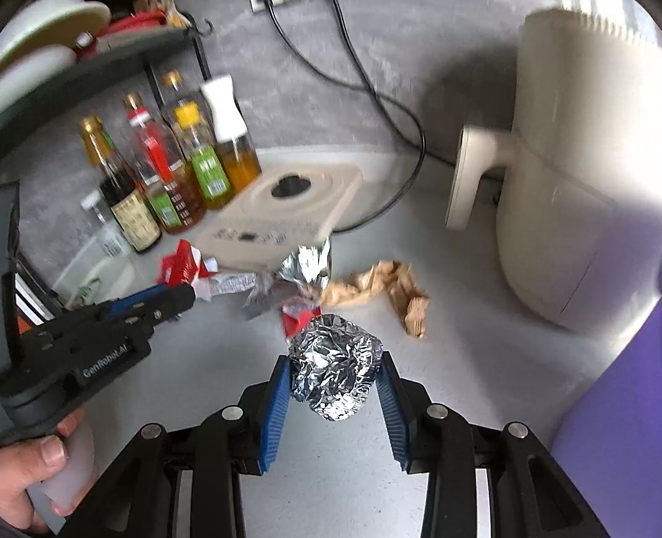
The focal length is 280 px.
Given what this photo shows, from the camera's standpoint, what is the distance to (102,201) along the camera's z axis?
1.113ft

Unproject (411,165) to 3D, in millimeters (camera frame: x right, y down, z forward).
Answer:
(115, -150, 374)

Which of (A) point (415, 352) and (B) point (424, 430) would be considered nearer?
(B) point (424, 430)

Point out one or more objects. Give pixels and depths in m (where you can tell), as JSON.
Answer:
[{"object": "purple bin", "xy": [627, 408]}, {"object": "foil ball", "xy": [334, 370], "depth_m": 0.116}]

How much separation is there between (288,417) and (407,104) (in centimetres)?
38.6

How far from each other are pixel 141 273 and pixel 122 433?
0.814 feet

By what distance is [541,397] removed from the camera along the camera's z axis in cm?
15.5

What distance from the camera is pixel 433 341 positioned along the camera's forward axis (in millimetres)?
213

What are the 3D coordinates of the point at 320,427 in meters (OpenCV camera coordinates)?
(-0.008, 0.113, 0.178)

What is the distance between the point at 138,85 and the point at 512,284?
691mm

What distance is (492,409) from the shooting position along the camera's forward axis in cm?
16.1

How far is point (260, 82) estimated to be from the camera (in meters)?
0.36

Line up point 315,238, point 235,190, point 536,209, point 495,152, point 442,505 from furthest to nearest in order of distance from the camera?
point 235,190
point 315,238
point 495,152
point 536,209
point 442,505

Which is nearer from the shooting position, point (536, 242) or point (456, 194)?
point (536, 242)

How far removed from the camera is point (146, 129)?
30.6 centimetres

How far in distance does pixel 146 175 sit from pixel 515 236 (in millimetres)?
477

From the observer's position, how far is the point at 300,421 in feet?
0.60

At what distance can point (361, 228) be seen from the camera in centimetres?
33.2
